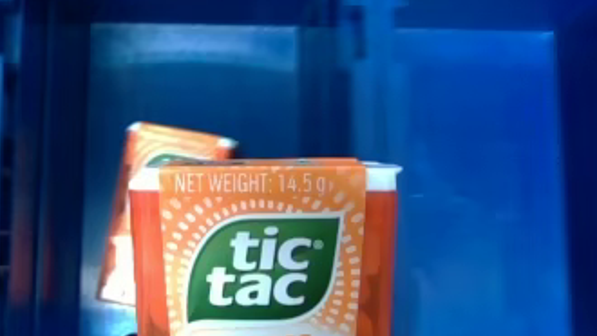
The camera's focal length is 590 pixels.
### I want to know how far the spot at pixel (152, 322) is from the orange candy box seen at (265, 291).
0.016 m

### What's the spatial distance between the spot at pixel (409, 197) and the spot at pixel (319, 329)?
0.151 m

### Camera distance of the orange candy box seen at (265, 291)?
0.081 m

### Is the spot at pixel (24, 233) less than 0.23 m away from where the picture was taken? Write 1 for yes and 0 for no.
1

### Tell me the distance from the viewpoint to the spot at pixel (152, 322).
0.081 m

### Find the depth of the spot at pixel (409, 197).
0.227 m

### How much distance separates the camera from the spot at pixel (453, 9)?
0.219 m

